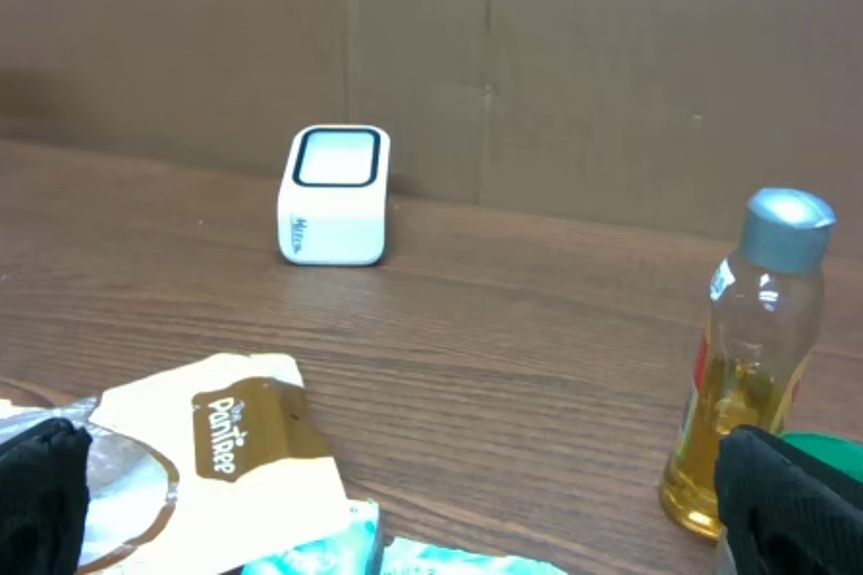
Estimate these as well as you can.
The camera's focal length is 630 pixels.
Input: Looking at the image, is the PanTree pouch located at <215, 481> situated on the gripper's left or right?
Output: left
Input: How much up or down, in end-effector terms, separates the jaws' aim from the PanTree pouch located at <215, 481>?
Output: down by 15.7 centimetres
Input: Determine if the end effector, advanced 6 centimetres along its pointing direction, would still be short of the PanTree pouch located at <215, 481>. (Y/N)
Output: Y
